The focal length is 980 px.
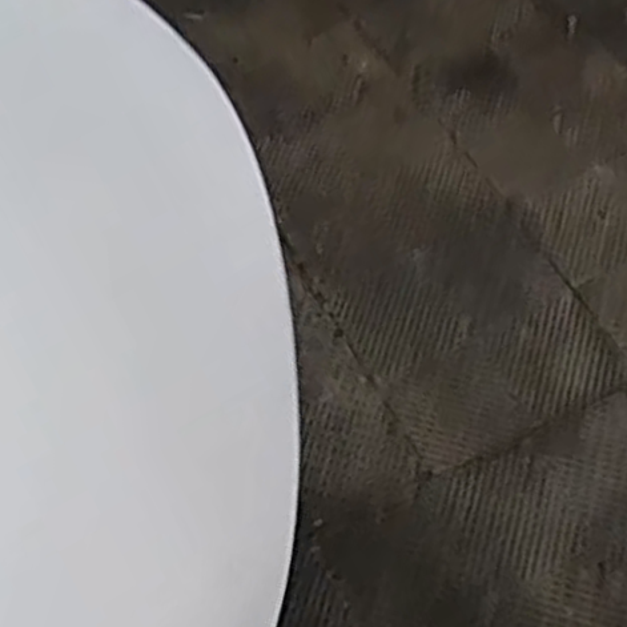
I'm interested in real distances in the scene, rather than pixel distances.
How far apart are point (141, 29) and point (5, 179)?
229 mm

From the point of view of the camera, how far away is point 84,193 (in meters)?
0.95

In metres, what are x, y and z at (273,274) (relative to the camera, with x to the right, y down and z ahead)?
(-0.037, -0.035, 0.893)

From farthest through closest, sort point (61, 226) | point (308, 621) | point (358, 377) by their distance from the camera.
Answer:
1. point (358, 377)
2. point (308, 621)
3. point (61, 226)

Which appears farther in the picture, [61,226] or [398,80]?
[398,80]

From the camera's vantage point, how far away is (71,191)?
3.116 feet

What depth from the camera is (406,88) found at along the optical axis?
212.5cm

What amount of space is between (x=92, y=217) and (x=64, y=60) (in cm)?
21.1

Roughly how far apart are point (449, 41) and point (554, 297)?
2.106 feet

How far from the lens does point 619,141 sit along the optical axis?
6.388 ft

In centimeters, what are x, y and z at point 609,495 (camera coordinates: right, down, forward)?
(47.0, 29.1, 160.7)

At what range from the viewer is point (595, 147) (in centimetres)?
195.0

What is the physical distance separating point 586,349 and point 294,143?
664 millimetres

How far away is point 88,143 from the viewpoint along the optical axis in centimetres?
97.6

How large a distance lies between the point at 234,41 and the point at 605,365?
105.3cm

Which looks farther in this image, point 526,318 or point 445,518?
point 526,318

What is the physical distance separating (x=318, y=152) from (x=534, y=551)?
0.84m

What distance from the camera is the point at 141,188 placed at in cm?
94.2

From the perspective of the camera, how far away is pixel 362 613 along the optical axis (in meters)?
1.51

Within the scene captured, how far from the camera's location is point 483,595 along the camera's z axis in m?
1.54

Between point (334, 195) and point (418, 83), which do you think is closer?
point (334, 195)

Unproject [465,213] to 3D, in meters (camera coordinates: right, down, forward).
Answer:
(0.289, -0.192, 1.905)

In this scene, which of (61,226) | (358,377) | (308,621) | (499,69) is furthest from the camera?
(499,69)
